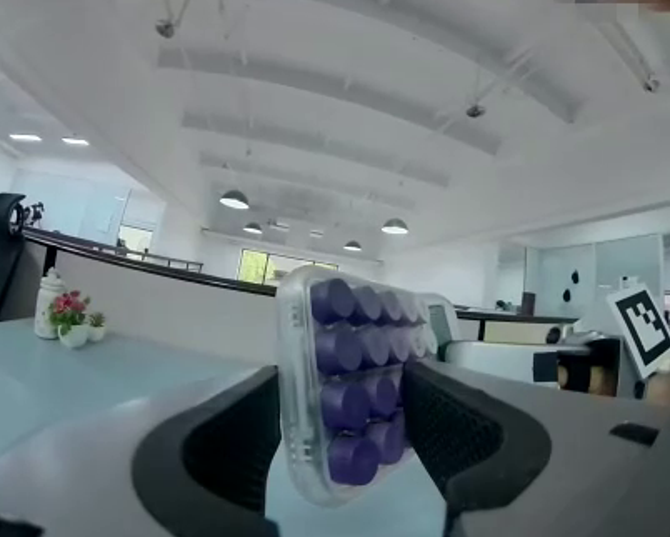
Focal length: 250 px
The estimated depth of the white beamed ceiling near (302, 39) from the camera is 227.0cm.
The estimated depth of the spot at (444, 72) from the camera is 241.6cm.
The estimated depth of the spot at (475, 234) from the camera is 420.7cm.
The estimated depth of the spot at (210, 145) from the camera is 460.2cm.
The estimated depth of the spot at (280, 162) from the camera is 514.3cm.
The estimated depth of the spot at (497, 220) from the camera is 377.3cm.
